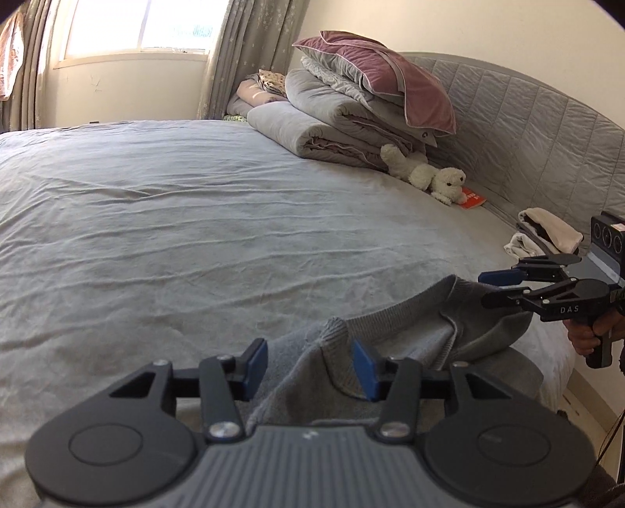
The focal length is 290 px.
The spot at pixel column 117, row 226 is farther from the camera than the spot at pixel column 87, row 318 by 13.2 cm.
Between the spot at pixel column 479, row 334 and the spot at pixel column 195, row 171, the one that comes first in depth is the spot at pixel column 479, row 334.
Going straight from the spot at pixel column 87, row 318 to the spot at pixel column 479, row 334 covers 37.4 cm.
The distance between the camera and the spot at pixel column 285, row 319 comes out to 27.1 cm.
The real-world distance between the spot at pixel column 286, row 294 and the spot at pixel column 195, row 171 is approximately 43.2 cm.
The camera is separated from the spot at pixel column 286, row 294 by 30.4 cm.
